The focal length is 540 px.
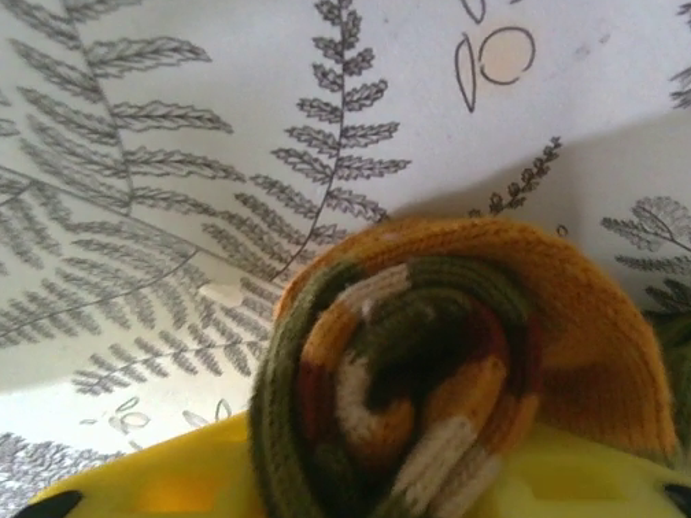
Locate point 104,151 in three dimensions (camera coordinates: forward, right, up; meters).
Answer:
(0.071, -0.032, 0.014)

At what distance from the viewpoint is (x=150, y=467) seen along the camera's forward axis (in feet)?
0.239

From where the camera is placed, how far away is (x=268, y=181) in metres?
0.076

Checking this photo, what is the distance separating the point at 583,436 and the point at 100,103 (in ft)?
0.276

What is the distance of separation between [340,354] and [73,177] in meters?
0.044

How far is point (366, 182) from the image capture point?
0.077m

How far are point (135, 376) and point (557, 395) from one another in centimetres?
7.9

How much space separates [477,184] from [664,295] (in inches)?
1.92

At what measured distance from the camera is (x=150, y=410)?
0.117 m

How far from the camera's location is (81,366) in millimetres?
104

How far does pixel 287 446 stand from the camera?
6.9 cm

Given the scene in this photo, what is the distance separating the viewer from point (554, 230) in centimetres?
8.6

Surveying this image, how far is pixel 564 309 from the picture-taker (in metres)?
0.077

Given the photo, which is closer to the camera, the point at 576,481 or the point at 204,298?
the point at 576,481

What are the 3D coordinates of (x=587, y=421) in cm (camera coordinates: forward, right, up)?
(8.2, 3.8, -2.5)

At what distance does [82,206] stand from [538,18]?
0.066 metres

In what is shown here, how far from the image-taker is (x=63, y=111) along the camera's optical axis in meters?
0.067

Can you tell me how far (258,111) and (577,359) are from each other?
0.195ft

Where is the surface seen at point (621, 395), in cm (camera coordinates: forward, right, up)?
(7.8, 4.1, -2.0)

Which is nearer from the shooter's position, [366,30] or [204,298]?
[366,30]
